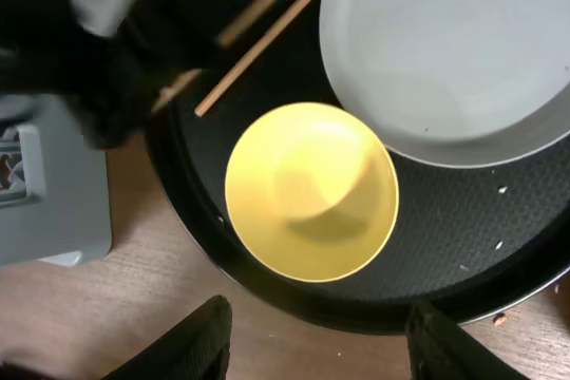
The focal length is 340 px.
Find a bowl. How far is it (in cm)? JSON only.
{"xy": [311, 190], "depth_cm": 27.4}
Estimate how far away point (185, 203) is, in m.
0.299
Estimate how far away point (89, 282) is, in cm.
36.9
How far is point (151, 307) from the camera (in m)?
0.349
